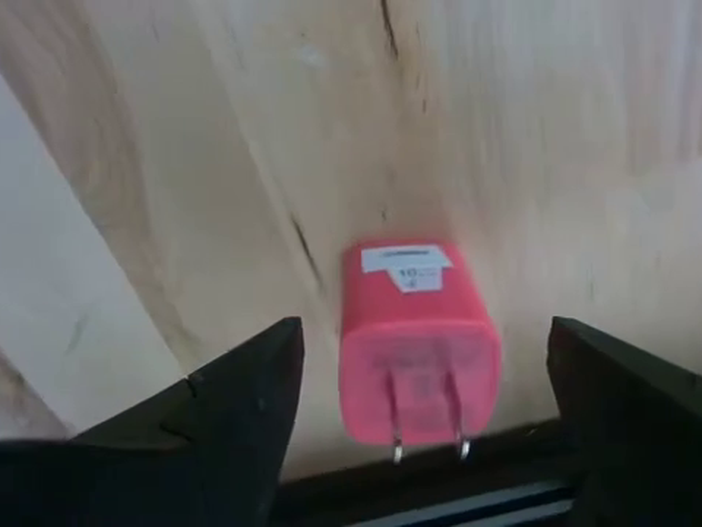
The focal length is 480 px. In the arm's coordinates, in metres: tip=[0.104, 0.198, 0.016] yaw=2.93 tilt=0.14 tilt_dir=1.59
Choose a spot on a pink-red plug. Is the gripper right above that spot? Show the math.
Pink-red plug: at (414, 344)
Going straight down, the gripper lands at: (437, 342)
Error right in the image: about -0.006 m
Error up in the image: about 0.009 m
Image right, in the arm's axes = (cos(yaw), sin(yaw)) = (cos(2.93), sin(2.93)) = (-0.978, 0.210)
Image up, in the arm's axes = (-sin(yaw), cos(yaw)) = (-0.210, -0.978)
Move = error right * image right + error up * image up = -0.006 * (-0.978, 0.210) + 0.009 * (-0.210, -0.978) = (0.004, -0.010) m
Target = tip + move = (0.104, 0.198) + (0.004, -0.010) = (0.108, 0.188) m
Distance to move = sqrt(0.004^2 + (-0.010)^2) = 0.011 m
Lined up (within 0.02 m)? 0.011 < 0.02, so yes
